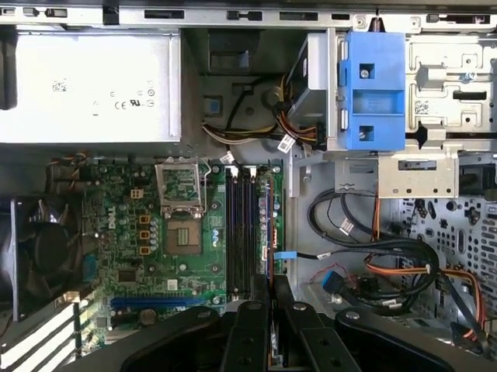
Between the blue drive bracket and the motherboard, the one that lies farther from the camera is the motherboard.
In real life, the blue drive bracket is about 8.1 cm long.
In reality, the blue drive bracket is 4.3 cm wide.
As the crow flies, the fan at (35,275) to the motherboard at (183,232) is 15.4 cm.
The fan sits 24.0 cm from the camera.
